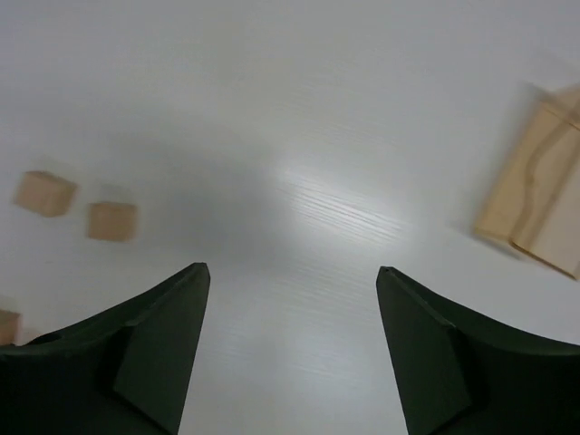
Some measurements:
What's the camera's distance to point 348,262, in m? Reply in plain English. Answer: From the lens, point 348,262 is about 0.354 m away.
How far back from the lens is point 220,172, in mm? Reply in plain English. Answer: Point 220,172 appears at a camera distance of 330 mm.
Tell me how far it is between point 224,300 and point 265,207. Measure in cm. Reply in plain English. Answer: The segment joining point 224,300 and point 265,207 has a length of 9.9 cm.
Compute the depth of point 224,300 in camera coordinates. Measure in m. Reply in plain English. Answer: From the viewpoint of this photo, point 224,300 is 0.344 m away.
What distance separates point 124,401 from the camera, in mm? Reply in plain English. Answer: The z-distance from the camera to point 124,401 is 77 mm.
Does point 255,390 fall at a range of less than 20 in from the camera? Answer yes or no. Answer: Yes
